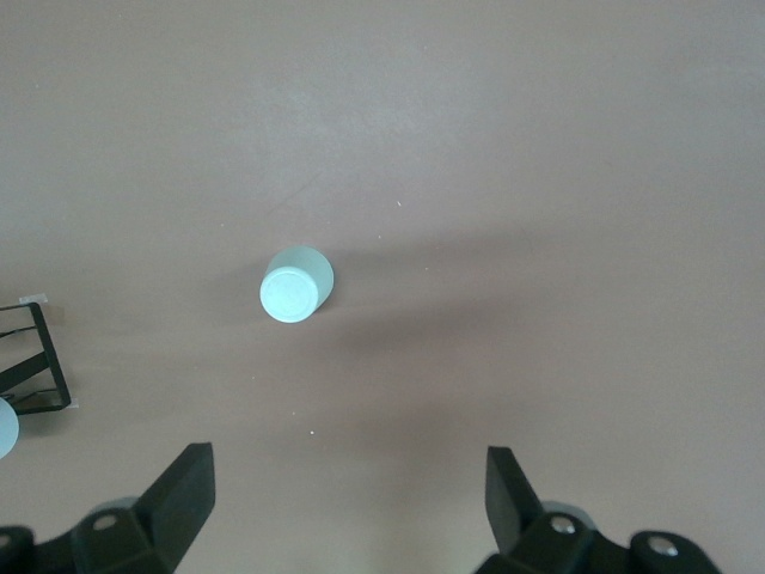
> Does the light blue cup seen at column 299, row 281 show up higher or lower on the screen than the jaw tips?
higher
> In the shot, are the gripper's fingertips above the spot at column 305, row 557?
yes
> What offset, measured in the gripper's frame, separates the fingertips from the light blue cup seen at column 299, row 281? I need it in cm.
left by 6.9 cm, up by 3.4 cm, forward by 28.5 cm
